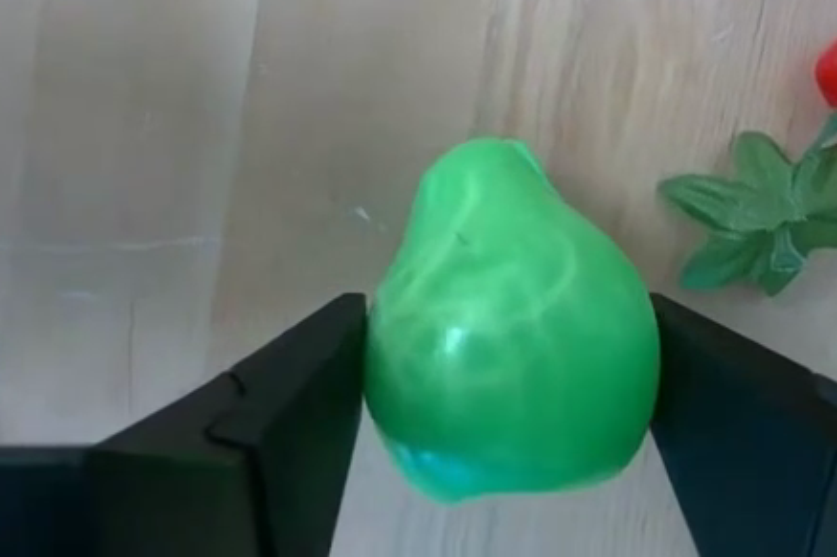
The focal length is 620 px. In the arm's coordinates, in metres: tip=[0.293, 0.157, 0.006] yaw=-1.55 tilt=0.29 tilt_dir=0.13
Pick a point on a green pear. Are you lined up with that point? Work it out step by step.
Green pear: pixel (508, 343)
Where the gripper would land: (512, 326)
Error right in the picture ≈ -0.002 m
Error up in the picture ≈ 0.003 m
Picture right, in the arm's axes = (cos(yaw), sin(yaw)) = (cos(-1.55), sin(-1.55)) = (0.021, -1.000)
Picture up, in the arm's axes = (-sin(yaw), cos(yaw)) = (1.000, 0.021)
Move = error right · picture right + error up · picture up = -0.002 · (0.021, -1.000) + 0.003 · (1.000, 0.021) = (0.003, 0.002) m
Target = tip + move = (0.293, 0.157) + (0.003, 0.002) = (0.296, 0.159) m
Length of the move = √(0.003² + 0.002²) = 0.004 m
Lined up (within 0.02 m)? 0.004 < 0.02, so yes
